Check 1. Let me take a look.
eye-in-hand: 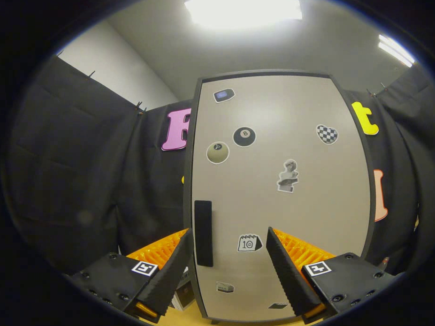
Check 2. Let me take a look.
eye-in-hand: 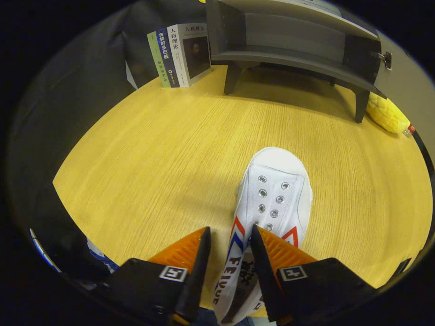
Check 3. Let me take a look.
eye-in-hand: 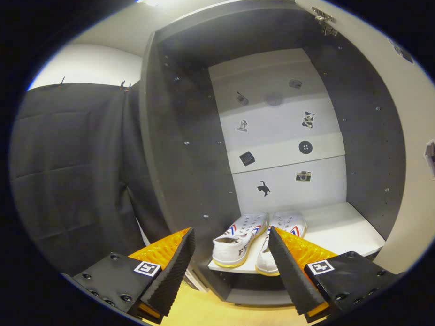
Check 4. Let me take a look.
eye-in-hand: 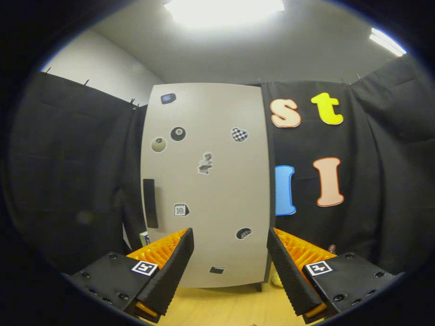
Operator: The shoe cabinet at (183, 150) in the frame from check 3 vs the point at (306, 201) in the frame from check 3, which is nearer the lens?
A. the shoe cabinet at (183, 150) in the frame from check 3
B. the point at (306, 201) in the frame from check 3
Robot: A. the shoe cabinet at (183, 150) in the frame from check 3
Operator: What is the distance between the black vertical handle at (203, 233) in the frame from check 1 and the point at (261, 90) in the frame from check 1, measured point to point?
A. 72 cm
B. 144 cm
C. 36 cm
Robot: C. 36 cm
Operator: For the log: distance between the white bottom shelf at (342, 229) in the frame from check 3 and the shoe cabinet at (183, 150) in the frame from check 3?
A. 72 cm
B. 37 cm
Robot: B. 37 cm
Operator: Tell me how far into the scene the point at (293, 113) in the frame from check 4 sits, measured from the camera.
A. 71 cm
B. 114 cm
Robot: A. 71 cm
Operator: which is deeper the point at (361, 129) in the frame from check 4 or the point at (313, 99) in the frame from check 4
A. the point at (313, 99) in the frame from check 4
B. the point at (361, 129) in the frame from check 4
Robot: A. the point at (313, 99) in the frame from check 4
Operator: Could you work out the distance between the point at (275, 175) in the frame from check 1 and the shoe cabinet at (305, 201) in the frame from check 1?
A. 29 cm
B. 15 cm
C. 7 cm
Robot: C. 7 cm
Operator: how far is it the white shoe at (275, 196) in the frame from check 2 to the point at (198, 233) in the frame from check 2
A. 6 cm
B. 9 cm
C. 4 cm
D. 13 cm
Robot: B. 9 cm
